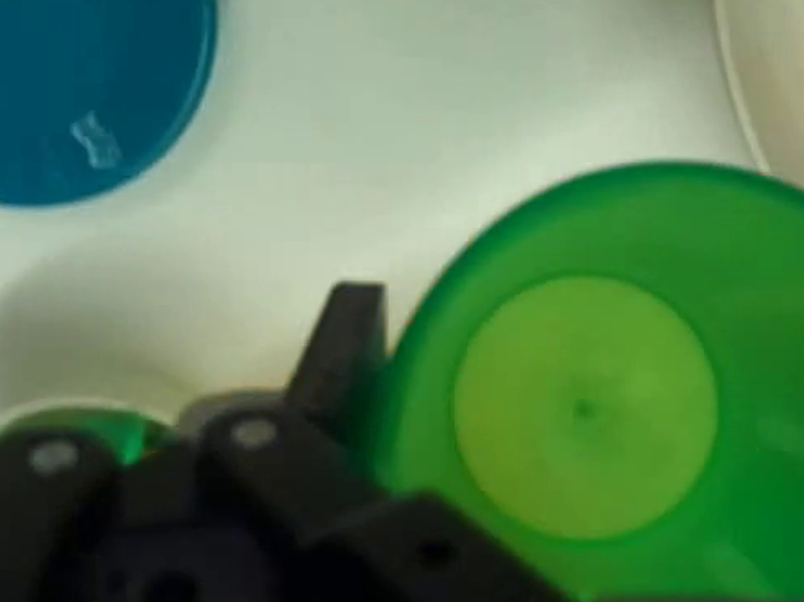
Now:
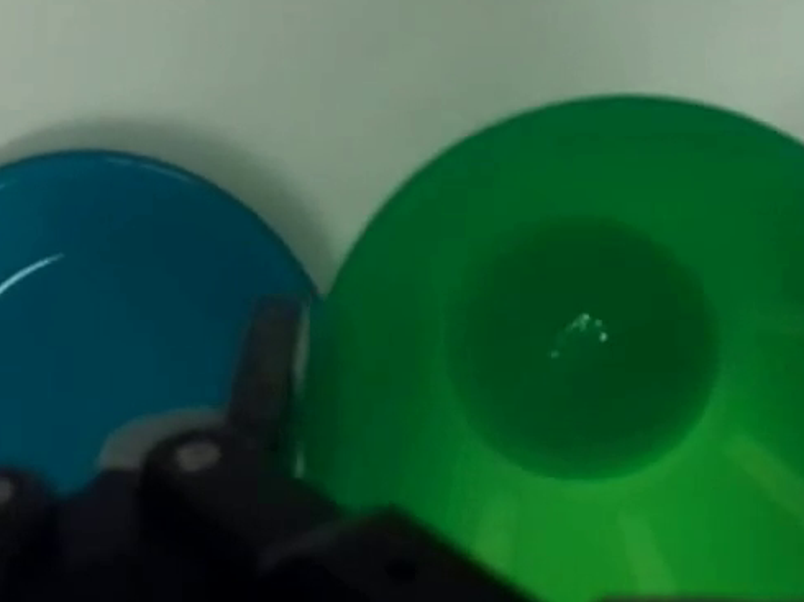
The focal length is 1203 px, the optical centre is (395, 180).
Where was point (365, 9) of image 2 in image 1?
out of view
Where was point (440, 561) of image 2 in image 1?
on the gripper
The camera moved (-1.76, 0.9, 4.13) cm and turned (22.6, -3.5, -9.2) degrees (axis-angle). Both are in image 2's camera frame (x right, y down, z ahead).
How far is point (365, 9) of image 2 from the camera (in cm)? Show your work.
In image 1: out of view, so can't triangulate
Depth ≈ 22.5 cm
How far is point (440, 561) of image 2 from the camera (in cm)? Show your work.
In image 1: it moves with the camera, so can't triangulate
Depth ≈ 9.3 cm
